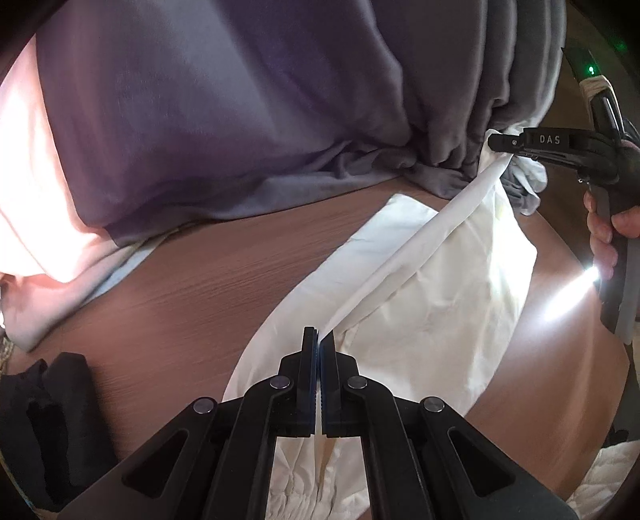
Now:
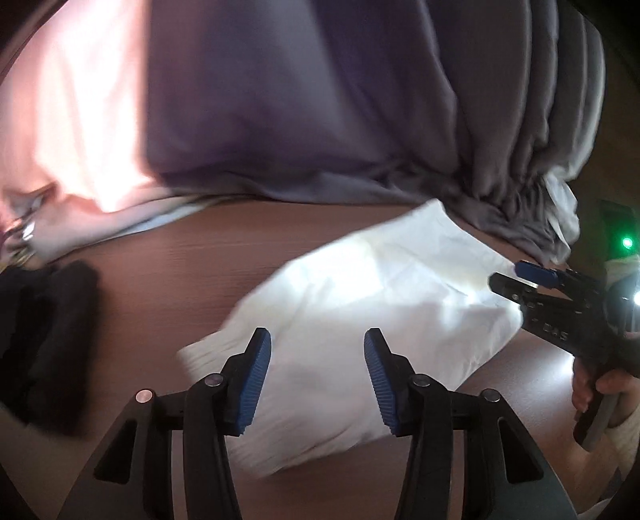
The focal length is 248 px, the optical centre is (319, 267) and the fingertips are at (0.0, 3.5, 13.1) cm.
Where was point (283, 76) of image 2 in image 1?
[197, 95]
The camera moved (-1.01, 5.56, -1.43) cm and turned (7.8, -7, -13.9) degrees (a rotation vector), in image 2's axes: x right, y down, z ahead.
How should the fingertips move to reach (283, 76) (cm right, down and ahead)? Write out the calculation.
In image 1: (197, 95)
Lens distortion: too large to triangulate
Estimated depth ≈ 20.0 cm
Right of the camera ≈ -3.7 cm
Down from the camera ≈ -20.0 cm
Offset = (right, down, depth) - fingertips = (-3.7, -20.0, 20.0) - (0.0, 3.5, 13.1) = (-3.7, -23.5, 6.9) cm
Between the fingers? no
